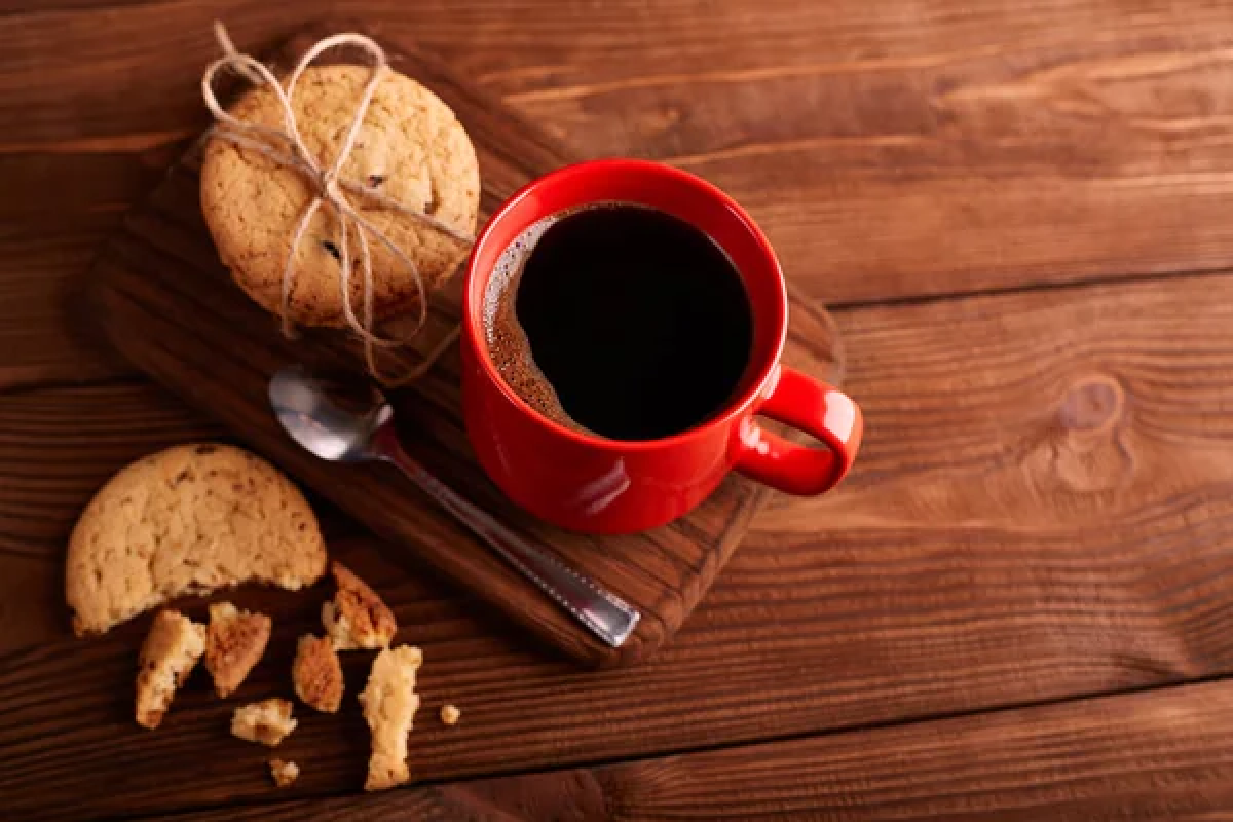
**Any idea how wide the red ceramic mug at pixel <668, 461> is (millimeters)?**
115 millimeters

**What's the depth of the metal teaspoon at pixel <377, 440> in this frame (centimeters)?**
Maybe 53.4 centimeters.

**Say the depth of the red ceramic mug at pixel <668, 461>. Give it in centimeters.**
Somewhere near 48.1 centimeters.

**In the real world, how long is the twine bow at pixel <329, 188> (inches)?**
4.5 inches or so.

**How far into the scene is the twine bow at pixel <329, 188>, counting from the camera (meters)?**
Looks like 0.507 meters.

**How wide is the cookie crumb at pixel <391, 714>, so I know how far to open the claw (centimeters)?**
My estimate is 1.4 centimeters.

